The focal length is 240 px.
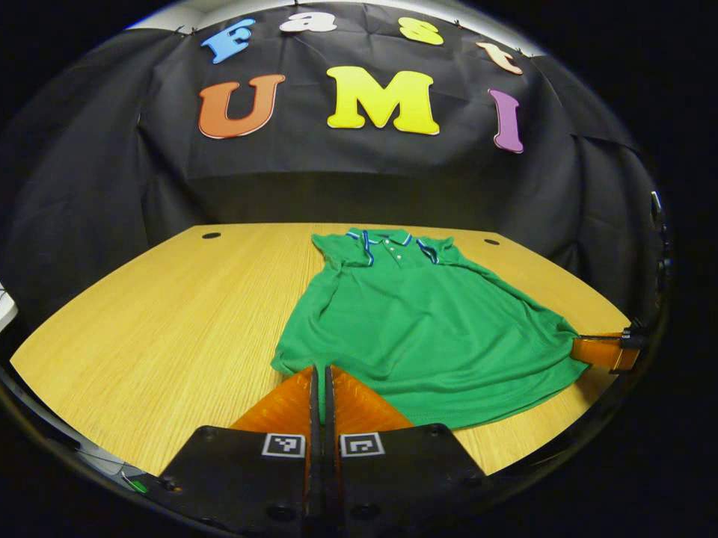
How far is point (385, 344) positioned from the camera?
0.774ft

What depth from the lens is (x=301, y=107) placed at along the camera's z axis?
0.555 m

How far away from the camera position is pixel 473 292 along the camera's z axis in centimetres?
33.9

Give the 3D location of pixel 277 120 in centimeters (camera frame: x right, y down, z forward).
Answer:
(-22.5, -51.6, 56.2)

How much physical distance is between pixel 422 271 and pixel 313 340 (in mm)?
238

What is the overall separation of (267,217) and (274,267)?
37.5 cm

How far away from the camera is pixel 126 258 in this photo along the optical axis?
1.704 ft

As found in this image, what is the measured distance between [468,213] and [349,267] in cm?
55.0

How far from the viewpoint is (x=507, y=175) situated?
2.116ft

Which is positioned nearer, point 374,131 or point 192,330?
point 192,330

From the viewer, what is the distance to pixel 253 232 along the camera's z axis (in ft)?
1.923

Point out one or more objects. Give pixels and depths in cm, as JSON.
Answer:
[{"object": "green shirt", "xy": [422, 329], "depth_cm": 25.4}, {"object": "wooden table", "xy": [168, 329], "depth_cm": 20.9}]

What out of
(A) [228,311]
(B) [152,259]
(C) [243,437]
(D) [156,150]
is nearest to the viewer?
(C) [243,437]

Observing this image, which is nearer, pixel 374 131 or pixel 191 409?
pixel 191 409

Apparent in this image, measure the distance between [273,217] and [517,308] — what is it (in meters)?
0.680

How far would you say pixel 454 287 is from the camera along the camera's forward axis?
35.0 centimetres

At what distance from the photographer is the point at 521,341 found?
22.7 cm

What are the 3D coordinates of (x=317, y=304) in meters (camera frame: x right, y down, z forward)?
(-0.050, 0.050, 0.287)
